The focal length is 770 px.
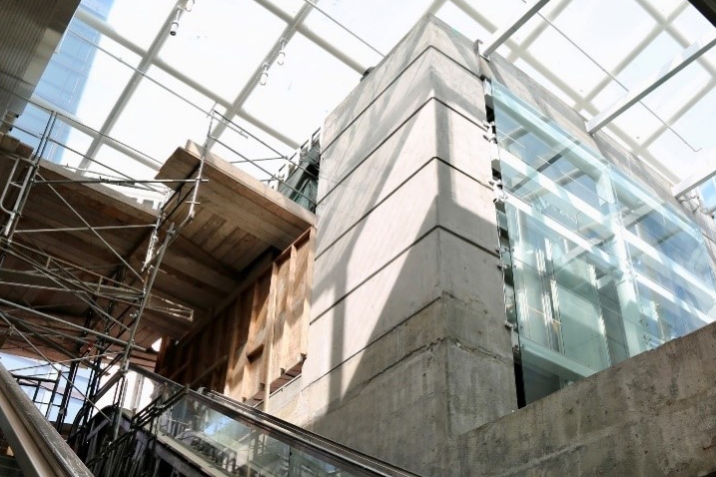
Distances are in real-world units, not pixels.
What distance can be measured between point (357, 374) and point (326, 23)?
25.5 feet

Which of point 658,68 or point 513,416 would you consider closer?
point 513,416

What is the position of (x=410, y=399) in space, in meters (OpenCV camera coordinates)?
(0.56, 1.70, 8.02)

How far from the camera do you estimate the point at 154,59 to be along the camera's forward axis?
15050 mm

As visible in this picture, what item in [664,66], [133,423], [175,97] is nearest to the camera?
[133,423]

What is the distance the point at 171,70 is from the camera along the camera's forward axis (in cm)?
1517

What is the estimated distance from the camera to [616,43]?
48.0 ft

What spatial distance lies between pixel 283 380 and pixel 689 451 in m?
7.05

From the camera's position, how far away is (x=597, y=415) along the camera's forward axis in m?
5.85

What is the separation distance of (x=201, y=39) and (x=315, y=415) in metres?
8.16

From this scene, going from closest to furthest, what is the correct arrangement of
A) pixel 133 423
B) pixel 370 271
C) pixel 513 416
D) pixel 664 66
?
pixel 513 416 < pixel 133 423 < pixel 370 271 < pixel 664 66

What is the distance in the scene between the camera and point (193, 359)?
15145 mm

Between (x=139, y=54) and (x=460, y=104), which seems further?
(x=139, y=54)

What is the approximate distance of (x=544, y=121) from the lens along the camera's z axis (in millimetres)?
11464

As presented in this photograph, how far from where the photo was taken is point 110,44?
14902 millimetres

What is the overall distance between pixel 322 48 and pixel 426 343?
8.25m

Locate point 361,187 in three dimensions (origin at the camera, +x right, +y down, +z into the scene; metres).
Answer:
(0.07, -0.73, 11.18)

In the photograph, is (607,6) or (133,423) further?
(607,6)

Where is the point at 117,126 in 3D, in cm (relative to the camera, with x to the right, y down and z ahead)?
(-477, -222, 1600)

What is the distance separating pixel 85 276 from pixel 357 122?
5752 millimetres

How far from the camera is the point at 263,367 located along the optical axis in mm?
12153

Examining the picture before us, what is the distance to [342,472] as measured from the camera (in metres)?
5.03

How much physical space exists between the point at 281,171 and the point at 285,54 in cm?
223
